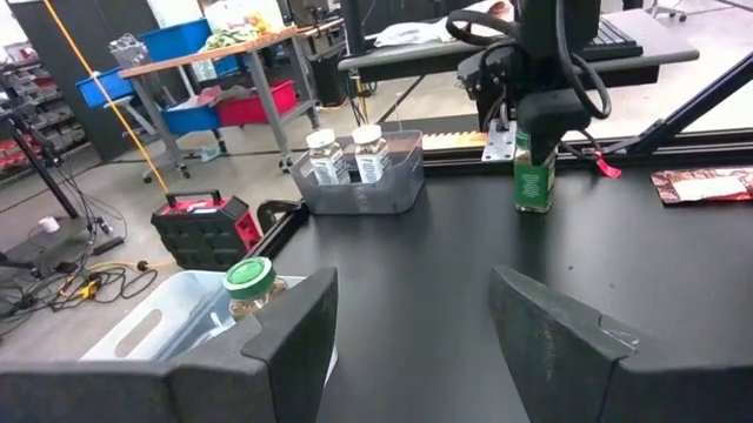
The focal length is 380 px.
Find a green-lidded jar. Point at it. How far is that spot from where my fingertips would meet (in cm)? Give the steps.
Where the fingertips would meet: pixel (415, 281), depth ≈ 11.0 cm
Green-lidded jar: pixel (252, 282), depth ≈ 32.0 cm
Ahead = object depth - fingertip depth = 32.0 - 11.0 = 21.0 cm
Right of the fingertips ≈ -11.7 cm
Down from the fingertips ≈ 3.8 cm
Total distance = √(ahead² + right² + down²) = √(21.0² + (-11.7)² + 3.8²) = 24.3 cm
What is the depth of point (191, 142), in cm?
425.2
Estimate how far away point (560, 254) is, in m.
0.427
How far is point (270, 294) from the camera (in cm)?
33.7
